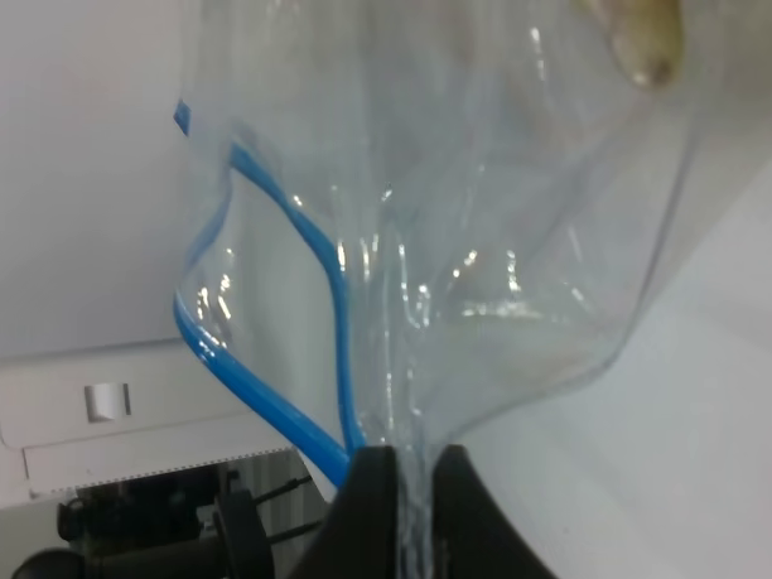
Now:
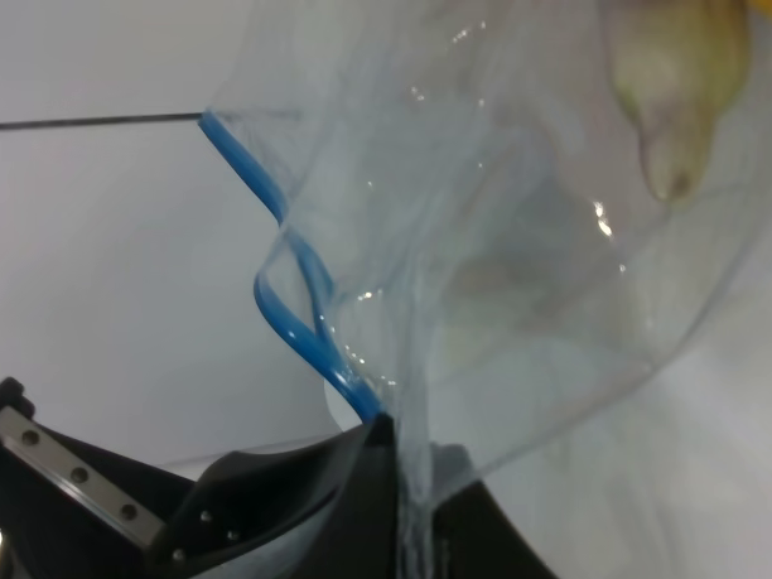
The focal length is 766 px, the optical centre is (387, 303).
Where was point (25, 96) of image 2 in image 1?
out of view
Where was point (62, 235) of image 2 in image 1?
out of view
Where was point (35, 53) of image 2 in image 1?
out of view
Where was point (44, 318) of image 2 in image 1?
out of view
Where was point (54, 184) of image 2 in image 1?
out of view
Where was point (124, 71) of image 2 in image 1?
out of view
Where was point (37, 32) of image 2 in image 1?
out of view
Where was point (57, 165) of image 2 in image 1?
out of view
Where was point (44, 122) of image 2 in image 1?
out of view
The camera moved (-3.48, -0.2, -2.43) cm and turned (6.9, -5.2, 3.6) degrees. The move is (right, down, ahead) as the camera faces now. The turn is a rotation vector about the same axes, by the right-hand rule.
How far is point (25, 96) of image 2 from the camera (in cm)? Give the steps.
Match in image 1: out of view, so can't triangulate
Depth by eye ≈ 52.3 cm
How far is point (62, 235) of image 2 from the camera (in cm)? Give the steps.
Match in image 1: out of view, so can't triangulate
Depth by eye ≈ 59.9 cm
